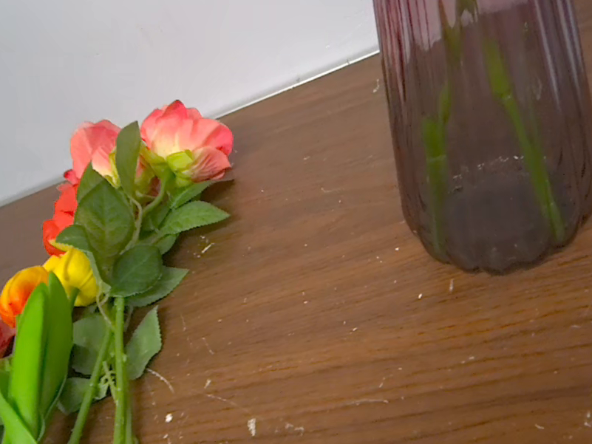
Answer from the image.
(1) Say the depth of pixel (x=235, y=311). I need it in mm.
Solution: 328 millimetres
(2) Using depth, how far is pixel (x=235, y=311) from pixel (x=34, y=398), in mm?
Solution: 129 millimetres
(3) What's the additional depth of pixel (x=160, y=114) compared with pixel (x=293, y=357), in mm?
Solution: 162 millimetres
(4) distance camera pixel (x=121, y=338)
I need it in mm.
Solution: 329 millimetres
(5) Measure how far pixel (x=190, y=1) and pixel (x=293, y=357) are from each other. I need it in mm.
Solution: 362 millimetres
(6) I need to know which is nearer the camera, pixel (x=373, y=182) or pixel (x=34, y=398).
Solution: pixel (x=34, y=398)
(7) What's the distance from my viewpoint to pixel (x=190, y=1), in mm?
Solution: 505 millimetres
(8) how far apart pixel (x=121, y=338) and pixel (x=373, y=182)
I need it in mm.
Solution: 202 millimetres
